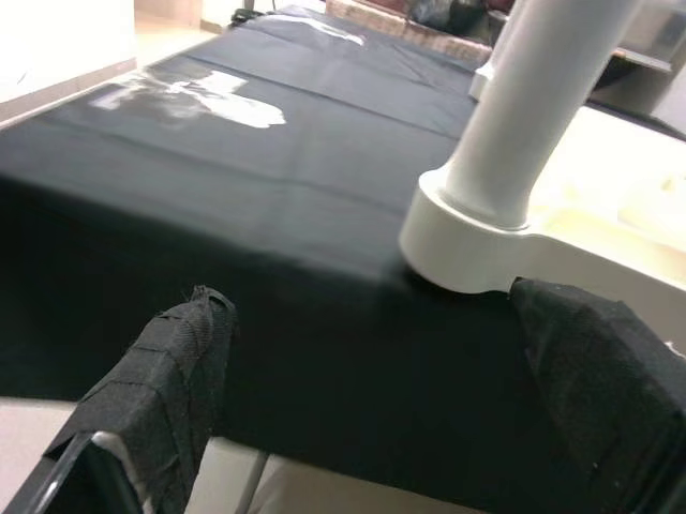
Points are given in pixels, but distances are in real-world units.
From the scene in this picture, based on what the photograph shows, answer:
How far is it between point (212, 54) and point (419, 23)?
621 millimetres

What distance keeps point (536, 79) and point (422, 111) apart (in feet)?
1.196

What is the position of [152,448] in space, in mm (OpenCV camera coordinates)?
(-28, 28, 64)

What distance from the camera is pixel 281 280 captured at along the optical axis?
8.45 inches

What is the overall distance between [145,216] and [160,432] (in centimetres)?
16.9

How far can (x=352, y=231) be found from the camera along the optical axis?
9.76 inches

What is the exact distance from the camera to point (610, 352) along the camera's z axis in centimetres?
7.2

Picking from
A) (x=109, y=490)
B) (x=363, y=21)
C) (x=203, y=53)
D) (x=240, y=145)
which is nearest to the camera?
(x=109, y=490)

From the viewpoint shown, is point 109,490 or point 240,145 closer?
point 109,490

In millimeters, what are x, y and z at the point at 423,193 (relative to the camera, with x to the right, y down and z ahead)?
(34, -27, 188)

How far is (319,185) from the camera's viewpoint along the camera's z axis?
284mm

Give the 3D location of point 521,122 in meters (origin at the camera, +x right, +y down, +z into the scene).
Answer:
(0.065, -0.050, 0.162)

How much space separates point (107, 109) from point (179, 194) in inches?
4.08

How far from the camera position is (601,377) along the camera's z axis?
7.3cm

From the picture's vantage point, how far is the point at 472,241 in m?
0.183

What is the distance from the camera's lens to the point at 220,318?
9.2cm

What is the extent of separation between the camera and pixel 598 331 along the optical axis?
0.076 m

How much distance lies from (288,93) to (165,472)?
0.410 meters

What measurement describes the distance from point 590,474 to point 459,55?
3.158ft

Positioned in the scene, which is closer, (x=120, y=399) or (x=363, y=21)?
(x=120, y=399)

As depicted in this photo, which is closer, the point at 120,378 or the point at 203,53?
the point at 120,378

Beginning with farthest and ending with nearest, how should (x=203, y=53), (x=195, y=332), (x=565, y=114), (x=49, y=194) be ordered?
1. (x=203, y=53)
2. (x=49, y=194)
3. (x=565, y=114)
4. (x=195, y=332)

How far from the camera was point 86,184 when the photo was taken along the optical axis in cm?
21.8
